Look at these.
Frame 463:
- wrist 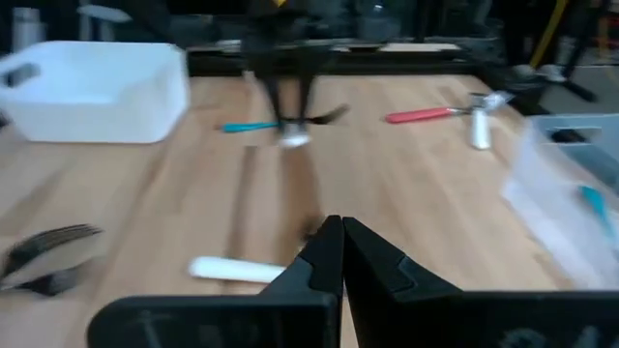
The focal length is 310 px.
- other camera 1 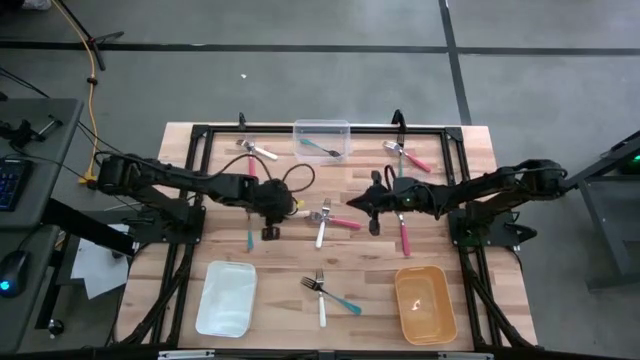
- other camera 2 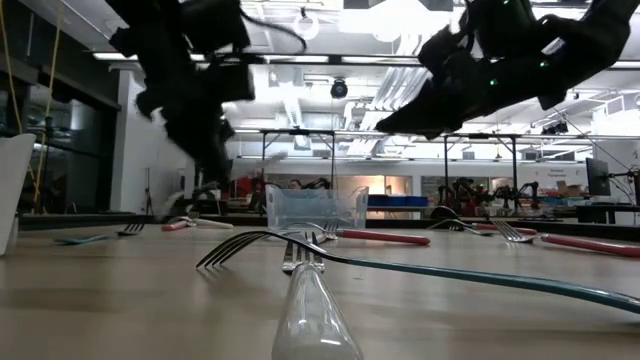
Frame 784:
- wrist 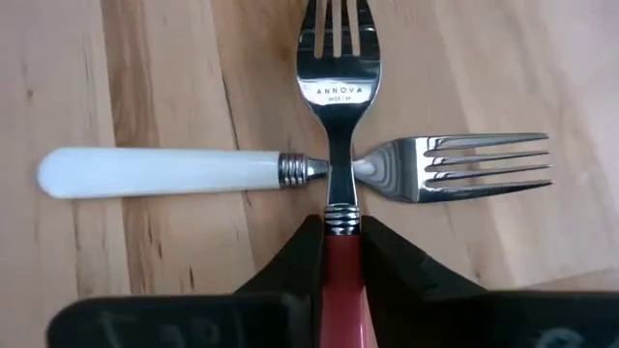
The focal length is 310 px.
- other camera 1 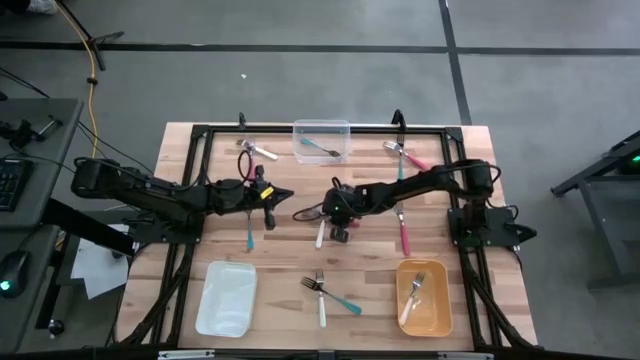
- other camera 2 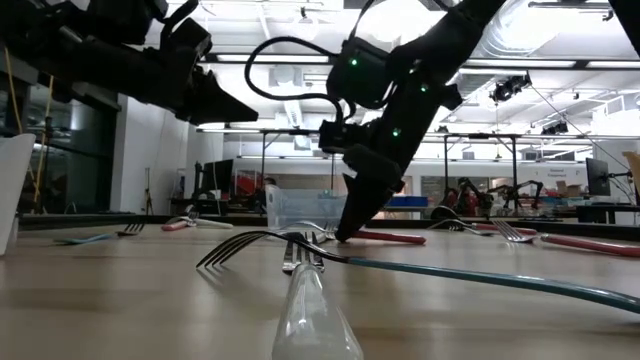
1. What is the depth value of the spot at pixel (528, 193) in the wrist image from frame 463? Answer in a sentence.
Seen from the camera, the spot at pixel (528, 193) in the wrist image from frame 463 lies at a depth of 29.8 cm.
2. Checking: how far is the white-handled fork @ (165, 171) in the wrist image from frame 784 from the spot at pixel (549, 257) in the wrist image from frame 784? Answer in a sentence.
A string stretched from the white-handled fork @ (165, 171) in the wrist image from frame 784 to the spot at pixel (549, 257) in the wrist image from frame 784 would measure 13.4 cm.
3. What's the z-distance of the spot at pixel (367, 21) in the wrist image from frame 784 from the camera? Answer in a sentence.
The image puts the spot at pixel (367, 21) in the wrist image from frame 784 at a depth of 10.5 cm.
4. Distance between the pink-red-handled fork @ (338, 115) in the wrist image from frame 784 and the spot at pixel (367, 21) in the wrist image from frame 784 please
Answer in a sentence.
The distance of the pink-red-handled fork @ (338, 115) in the wrist image from frame 784 from the spot at pixel (367, 21) in the wrist image from frame 784 is about 3.5 cm.
